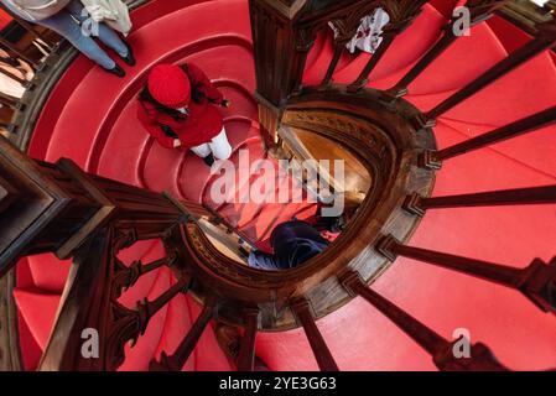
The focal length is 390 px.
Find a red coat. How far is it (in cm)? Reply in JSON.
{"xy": [190, 123], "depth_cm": 216.3}
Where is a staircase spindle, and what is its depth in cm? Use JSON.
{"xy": [422, 332], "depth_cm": 106.3}
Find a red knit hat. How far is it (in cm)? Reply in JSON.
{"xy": [170, 86], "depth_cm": 184.7}
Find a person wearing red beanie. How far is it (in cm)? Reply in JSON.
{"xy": [185, 111], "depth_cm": 208.3}
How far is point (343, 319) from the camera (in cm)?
146.2
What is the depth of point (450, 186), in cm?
150.8
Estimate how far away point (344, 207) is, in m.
3.130
